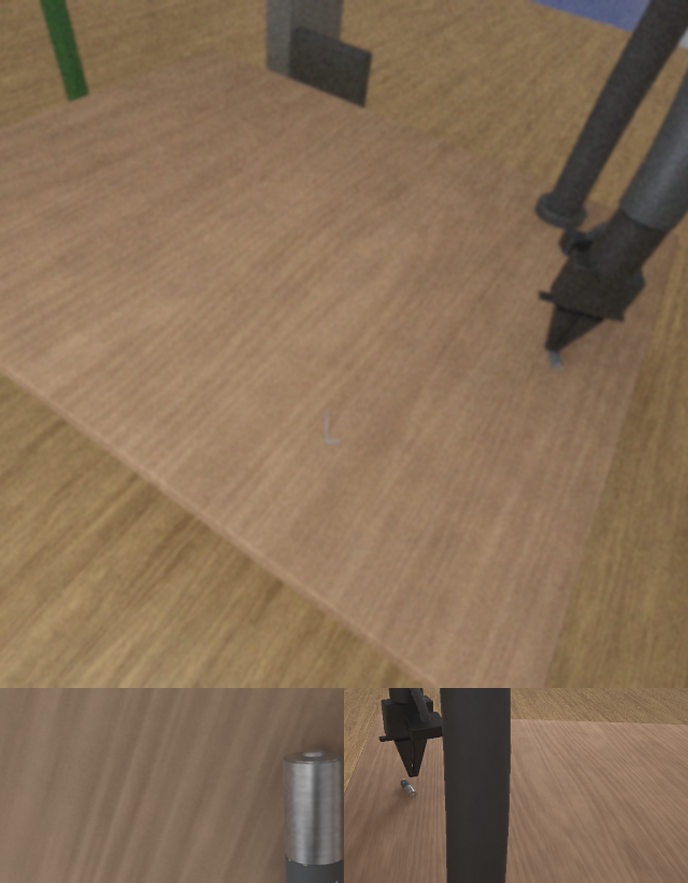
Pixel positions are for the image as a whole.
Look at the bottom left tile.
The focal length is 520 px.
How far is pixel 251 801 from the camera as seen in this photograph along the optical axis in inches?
5.27

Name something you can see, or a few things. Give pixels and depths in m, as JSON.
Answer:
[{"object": "battery", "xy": [315, 842], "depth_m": 0.120}]

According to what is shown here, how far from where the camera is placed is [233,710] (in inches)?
5.07

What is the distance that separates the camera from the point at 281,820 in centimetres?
13.4

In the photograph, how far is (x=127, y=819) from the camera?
0.14 metres

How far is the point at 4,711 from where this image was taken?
0.446 feet

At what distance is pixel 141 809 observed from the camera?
138 millimetres

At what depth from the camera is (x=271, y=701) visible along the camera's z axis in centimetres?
12.7

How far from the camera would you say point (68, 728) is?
5.32 inches
